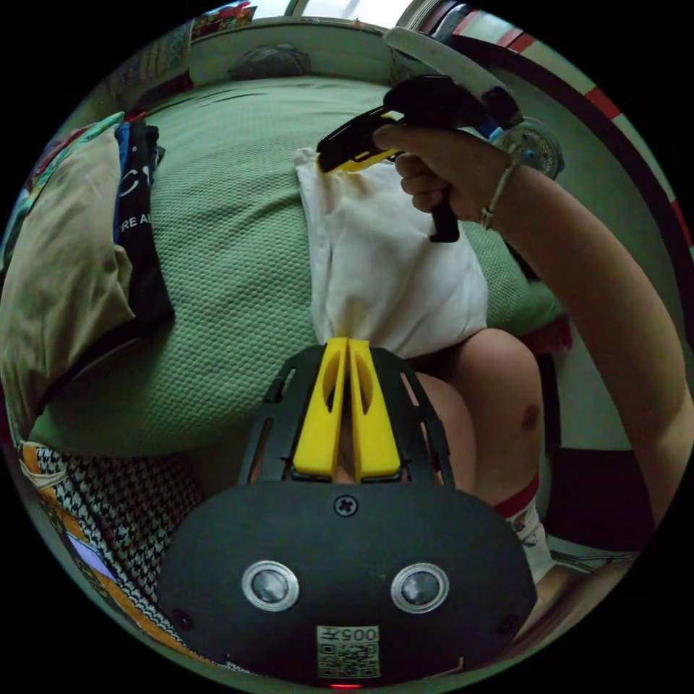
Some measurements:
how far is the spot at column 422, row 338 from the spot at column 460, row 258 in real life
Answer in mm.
168 millimeters
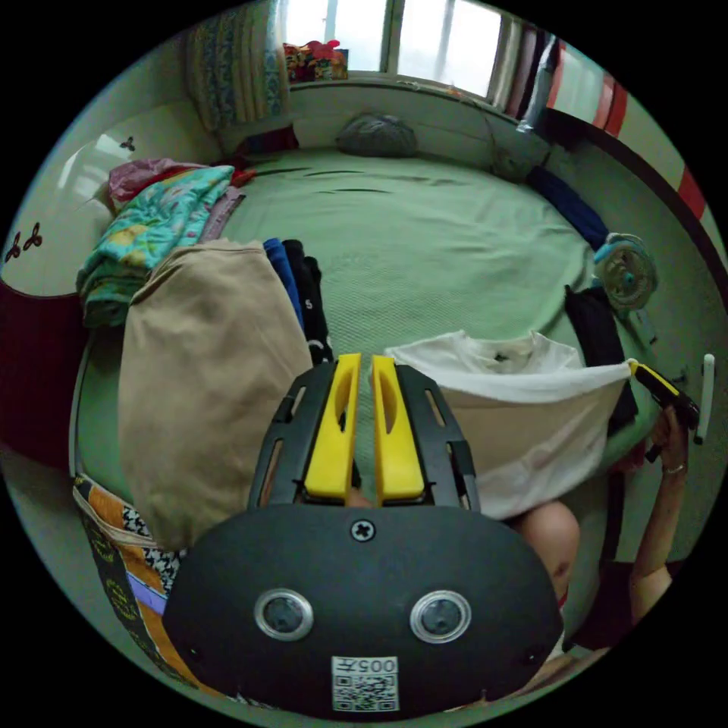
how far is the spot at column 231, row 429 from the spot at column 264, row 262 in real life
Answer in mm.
231 millimeters
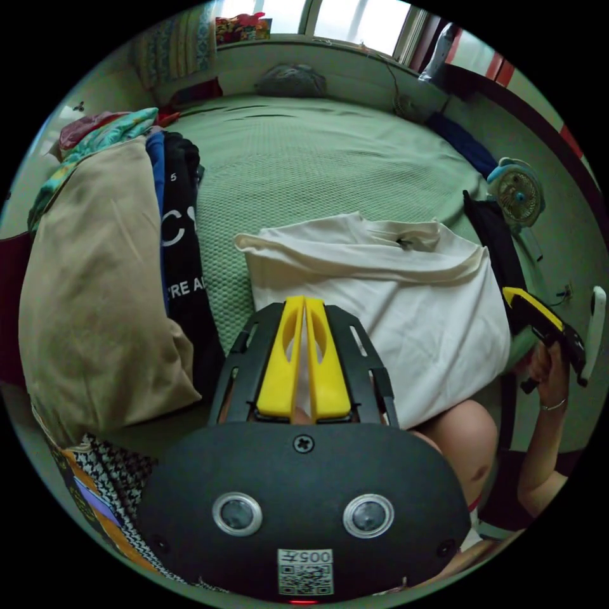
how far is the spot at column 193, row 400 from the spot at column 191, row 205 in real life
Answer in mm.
241 millimeters
